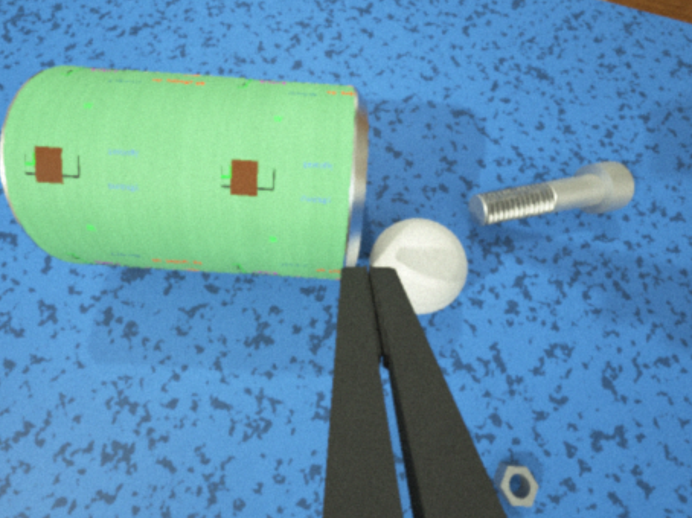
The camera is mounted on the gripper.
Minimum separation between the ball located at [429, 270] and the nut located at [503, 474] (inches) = 2.6
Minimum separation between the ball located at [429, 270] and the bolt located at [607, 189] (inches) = 0.9
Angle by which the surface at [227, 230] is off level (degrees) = 53
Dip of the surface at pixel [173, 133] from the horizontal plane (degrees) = 7
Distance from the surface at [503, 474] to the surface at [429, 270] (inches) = 3.4
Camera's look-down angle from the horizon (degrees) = 75
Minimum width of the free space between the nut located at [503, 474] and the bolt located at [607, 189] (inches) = 3.9
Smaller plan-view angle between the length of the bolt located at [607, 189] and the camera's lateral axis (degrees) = 12
